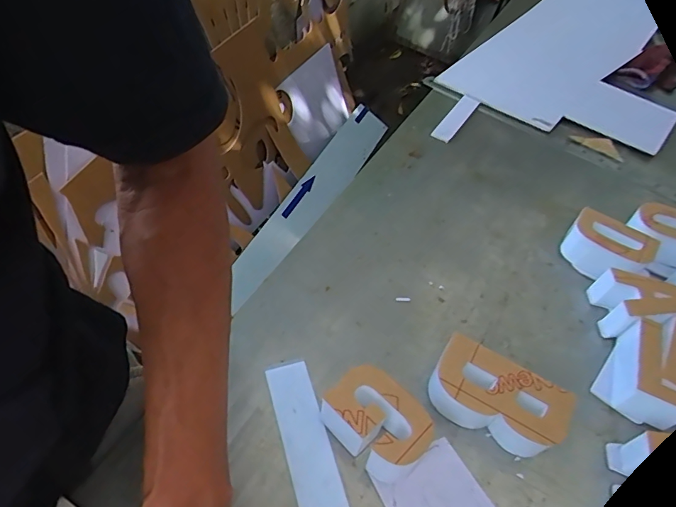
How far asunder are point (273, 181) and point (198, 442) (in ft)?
4.202

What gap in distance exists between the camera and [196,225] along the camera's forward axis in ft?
1.010

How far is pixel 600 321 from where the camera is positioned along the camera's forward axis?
50.9 centimetres

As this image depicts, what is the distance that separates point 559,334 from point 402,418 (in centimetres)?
21.5

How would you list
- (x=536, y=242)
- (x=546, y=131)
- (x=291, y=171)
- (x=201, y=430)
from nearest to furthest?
1. (x=201, y=430)
2. (x=536, y=242)
3. (x=546, y=131)
4. (x=291, y=171)

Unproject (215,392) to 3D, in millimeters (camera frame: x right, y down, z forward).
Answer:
(-82, 92, 312)

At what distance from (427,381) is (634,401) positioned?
0.591ft

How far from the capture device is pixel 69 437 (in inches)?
12.61

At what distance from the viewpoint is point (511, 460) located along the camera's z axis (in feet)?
1.362

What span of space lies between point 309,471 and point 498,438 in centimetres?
16.7

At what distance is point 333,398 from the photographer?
1.271 ft

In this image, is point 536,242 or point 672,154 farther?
point 672,154

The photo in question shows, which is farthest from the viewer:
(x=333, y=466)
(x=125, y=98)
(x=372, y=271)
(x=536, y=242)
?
(x=536, y=242)

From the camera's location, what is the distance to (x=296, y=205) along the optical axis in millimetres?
1545

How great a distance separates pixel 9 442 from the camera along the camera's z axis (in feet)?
0.816

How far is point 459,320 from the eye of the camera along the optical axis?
49.5 cm

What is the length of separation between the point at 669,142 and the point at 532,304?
0.523m

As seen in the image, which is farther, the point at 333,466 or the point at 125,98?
the point at 333,466

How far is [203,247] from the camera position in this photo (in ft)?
1.029

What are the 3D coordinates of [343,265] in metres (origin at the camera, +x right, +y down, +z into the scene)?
(0.006, 0.013, 0.526)

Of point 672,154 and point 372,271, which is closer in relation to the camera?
point 372,271

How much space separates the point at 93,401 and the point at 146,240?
0.468 ft

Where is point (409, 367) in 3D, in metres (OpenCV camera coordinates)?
(0.068, 0.109, 0.459)
